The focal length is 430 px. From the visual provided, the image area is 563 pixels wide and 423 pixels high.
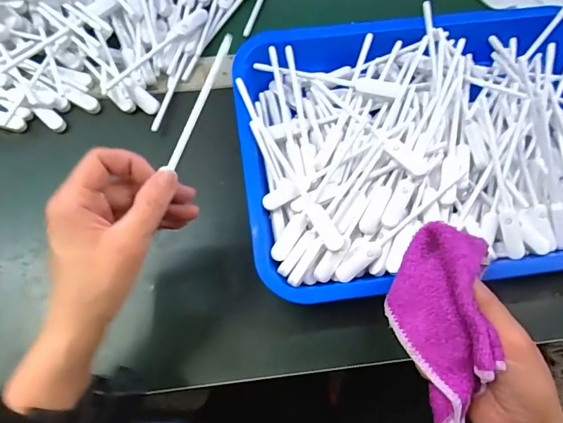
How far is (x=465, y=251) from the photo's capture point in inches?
11.44

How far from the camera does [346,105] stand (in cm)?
42.4

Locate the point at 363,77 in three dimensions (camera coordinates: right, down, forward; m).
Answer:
(0.081, -0.129, 0.438)

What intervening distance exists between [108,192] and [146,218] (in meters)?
0.045

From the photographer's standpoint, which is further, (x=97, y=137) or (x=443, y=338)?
(x=97, y=137)

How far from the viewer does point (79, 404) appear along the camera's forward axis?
0.968ft

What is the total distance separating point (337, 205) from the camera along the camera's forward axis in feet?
1.226

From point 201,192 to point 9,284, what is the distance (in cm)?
19.8

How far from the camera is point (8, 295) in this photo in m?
0.393

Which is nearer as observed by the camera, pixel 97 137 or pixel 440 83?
pixel 440 83

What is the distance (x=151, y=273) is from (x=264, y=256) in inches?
4.52

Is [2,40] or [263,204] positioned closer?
[263,204]

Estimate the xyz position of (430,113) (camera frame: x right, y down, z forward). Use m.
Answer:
(0.138, -0.087, 0.402)

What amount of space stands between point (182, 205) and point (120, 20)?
25.2 cm

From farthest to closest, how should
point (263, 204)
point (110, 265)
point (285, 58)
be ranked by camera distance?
1. point (285, 58)
2. point (263, 204)
3. point (110, 265)

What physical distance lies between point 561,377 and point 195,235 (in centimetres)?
92.7

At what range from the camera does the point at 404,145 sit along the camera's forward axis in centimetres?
39.4

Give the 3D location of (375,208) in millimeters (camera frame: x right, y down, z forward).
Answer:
(83, -1, 375)

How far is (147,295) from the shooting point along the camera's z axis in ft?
1.287

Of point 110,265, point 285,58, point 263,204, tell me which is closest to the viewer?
point 110,265

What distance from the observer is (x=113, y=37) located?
1.545 ft

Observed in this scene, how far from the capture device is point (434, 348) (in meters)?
0.280

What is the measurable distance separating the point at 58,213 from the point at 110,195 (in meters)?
0.041
